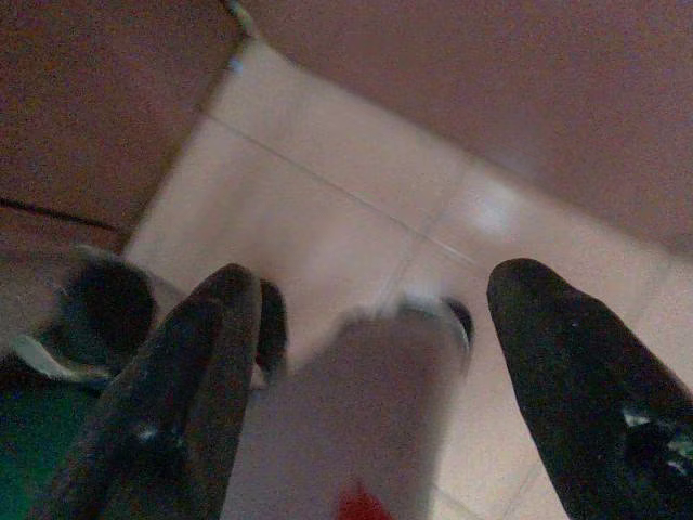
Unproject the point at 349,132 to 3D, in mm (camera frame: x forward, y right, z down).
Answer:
(671, 5, -187)

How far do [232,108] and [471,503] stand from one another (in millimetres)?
697

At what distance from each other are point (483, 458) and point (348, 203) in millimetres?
406

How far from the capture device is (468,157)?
63.0cm

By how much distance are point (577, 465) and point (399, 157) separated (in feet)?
2.003

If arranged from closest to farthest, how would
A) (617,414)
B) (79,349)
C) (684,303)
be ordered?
(617,414), (79,349), (684,303)

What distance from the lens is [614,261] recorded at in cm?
57.1

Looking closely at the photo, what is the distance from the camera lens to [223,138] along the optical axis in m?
0.726

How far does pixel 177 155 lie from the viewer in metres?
0.750

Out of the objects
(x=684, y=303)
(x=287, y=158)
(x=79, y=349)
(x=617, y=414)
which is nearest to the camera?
(x=617, y=414)

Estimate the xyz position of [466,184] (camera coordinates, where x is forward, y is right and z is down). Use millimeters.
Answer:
(624, 171, -99)

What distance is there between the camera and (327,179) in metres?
0.673

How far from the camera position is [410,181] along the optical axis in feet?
2.106

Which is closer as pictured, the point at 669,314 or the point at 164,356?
the point at 164,356

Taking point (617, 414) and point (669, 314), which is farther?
point (669, 314)

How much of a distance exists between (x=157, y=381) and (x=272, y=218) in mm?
646

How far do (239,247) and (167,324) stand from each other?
0.656 m

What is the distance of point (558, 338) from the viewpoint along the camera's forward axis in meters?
0.069

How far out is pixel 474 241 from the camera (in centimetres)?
61.4

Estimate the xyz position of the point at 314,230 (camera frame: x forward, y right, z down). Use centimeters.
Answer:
(67.6, -4.9, -3.7)

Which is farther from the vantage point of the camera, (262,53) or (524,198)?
(262,53)

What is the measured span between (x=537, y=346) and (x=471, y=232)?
56.0cm

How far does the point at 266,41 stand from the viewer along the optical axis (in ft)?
2.281
